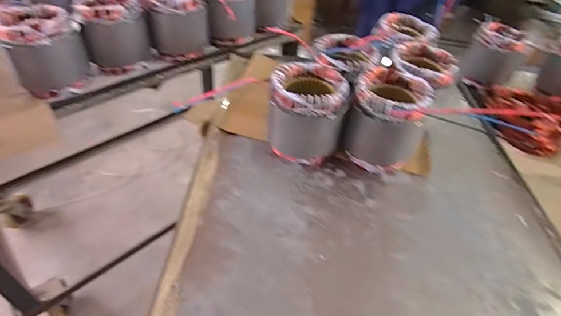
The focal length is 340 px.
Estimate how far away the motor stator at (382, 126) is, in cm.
70.0
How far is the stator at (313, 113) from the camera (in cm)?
70.1
